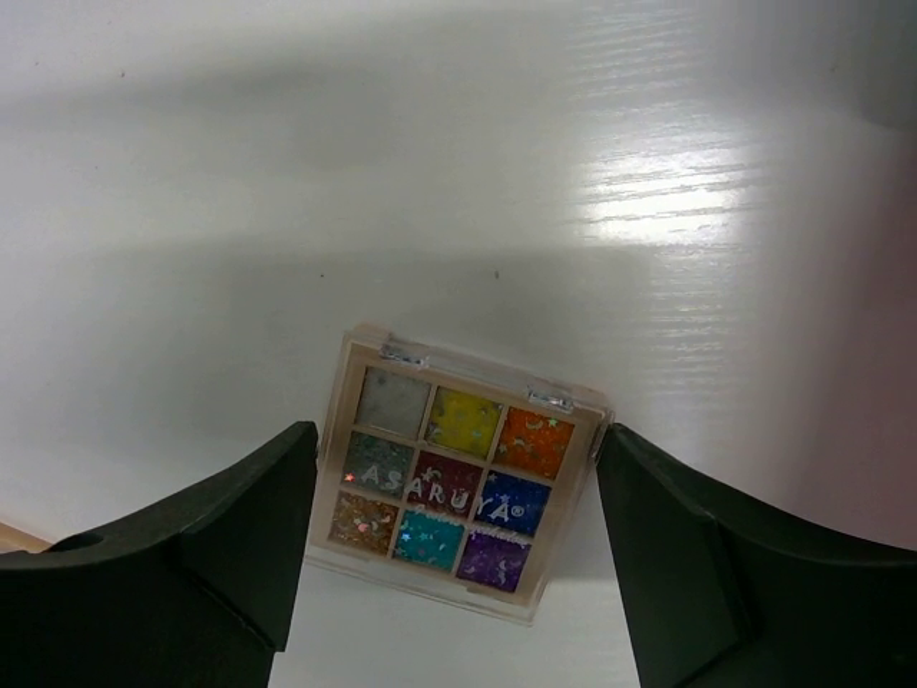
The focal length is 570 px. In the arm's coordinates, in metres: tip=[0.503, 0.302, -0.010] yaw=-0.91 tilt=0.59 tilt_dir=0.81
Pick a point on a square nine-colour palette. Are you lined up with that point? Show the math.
Square nine-colour palette: at (452, 473)
Spot straight below the gripper: (458, 432)
Offset right in the image ≈ -0.001 m
Offset up in the image ≈ -0.008 m
Image right, in the arm's axes = (cos(yaw), sin(yaw)) = (cos(-0.91), sin(-0.91)) = (0.614, -0.790)
Image up, in the arm's axes = (-sin(yaw), cos(yaw)) = (0.790, 0.614)
Move = offset right * image right + offset up * image up = -0.001 * (0.614, -0.790) + (-0.008) * (0.790, 0.614) = (-0.007, -0.004) m
Goal = tip + move = (0.503, 0.302) + (-0.007, -0.004) = (0.496, 0.298) m
Length of the move = sqrt((-0.007)^2 + (-0.004)^2) = 0.008 m
Lined up (within 0.02 m)? 0.008 < 0.02, so yes
